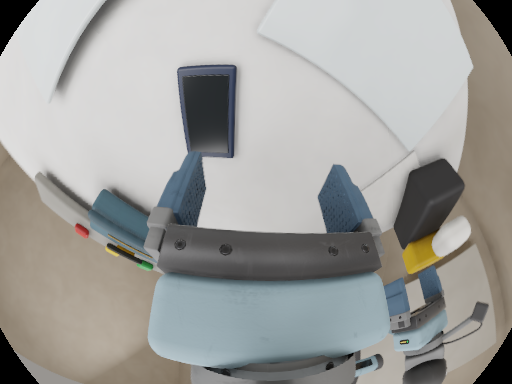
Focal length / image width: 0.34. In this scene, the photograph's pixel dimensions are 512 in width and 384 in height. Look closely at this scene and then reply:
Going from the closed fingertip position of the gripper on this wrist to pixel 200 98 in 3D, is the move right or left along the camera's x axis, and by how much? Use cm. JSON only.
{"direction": "left", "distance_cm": 7.2}

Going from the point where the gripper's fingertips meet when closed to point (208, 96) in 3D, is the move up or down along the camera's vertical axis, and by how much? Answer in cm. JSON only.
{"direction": "up", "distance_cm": 9.7}

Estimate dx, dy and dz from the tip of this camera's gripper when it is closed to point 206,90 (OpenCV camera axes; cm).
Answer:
(-6.4, -10.2, 3.8)

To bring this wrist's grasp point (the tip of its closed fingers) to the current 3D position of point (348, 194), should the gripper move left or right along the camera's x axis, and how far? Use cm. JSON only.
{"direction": "right", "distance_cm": 5.0}

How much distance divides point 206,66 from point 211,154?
0.12m

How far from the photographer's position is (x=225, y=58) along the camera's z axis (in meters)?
0.15

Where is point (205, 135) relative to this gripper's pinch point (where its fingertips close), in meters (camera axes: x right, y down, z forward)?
(-0.074, -0.062, 0.082)

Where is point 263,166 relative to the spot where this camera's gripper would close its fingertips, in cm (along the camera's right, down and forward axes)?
(0.3, -2.7, 13.4)

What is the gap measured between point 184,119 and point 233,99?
0.223 feet

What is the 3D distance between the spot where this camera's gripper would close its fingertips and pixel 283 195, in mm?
189

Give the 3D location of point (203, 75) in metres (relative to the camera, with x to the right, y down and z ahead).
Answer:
(-0.057, -0.127, 0.155)

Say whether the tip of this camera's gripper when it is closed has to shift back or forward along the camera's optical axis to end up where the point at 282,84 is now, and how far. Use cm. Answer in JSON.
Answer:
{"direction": "forward", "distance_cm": 4.2}

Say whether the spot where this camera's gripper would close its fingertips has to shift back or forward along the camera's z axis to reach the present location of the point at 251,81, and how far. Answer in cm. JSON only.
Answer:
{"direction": "forward", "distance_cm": 4.1}

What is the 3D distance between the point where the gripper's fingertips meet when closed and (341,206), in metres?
0.06

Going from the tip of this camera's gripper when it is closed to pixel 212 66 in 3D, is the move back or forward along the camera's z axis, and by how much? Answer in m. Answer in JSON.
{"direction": "forward", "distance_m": 0.019}

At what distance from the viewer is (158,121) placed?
0.20 metres

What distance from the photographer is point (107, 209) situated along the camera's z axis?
0.27 m

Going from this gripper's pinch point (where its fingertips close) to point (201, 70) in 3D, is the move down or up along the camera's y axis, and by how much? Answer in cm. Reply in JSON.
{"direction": "up", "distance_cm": 12.0}

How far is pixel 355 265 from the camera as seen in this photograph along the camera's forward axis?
2.36 inches

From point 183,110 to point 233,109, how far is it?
6.3 cm
